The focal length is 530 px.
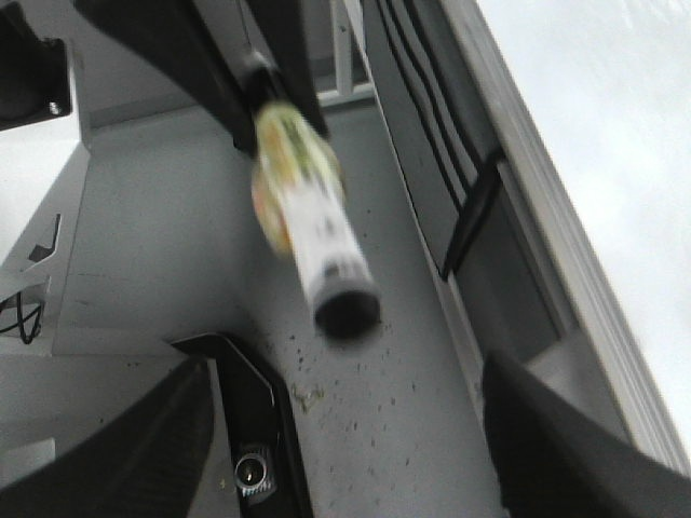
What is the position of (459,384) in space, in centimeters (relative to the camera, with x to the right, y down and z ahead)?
(21.8, 27.3, 105.6)

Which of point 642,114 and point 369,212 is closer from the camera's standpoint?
point 642,114

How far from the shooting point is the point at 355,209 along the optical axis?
1231 millimetres

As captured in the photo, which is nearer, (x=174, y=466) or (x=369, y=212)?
(x=174, y=466)

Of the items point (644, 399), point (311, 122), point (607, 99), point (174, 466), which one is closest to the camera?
point (174, 466)

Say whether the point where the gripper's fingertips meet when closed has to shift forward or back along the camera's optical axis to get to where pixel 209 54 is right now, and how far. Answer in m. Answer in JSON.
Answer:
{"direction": "forward", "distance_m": 0.029}

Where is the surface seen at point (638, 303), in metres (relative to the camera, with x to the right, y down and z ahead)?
(0.132, 0.026, 0.244)

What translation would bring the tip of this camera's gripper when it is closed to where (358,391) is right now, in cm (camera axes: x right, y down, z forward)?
(1.8, 25.5, 94.1)

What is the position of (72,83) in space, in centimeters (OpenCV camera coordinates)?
(-23.2, -13.8, 44.7)

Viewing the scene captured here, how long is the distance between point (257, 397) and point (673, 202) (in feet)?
2.684

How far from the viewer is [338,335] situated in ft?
0.404

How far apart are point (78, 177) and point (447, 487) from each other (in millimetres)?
836

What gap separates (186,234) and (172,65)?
1129mm

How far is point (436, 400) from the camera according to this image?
1045 millimetres

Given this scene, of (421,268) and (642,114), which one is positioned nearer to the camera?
(642,114)

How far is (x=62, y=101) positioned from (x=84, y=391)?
0.310m

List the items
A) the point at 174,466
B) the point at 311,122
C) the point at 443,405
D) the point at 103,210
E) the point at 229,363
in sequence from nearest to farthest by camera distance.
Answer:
1. the point at 174,466
2. the point at 311,122
3. the point at 229,363
4. the point at 443,405
5. the point at 103,210

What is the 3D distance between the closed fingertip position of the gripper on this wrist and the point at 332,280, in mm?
25

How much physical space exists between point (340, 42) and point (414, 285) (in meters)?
0.539

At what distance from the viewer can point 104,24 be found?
0.130 m

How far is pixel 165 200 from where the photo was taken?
1.259 m

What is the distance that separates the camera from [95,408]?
0.579m

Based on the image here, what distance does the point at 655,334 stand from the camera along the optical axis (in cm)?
23.7

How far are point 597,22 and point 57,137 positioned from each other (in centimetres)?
40.7

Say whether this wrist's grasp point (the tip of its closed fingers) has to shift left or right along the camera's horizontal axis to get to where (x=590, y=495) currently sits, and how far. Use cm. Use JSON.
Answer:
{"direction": "right", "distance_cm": 2.9}

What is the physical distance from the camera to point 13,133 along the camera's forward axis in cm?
44.6

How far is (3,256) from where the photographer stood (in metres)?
0.446
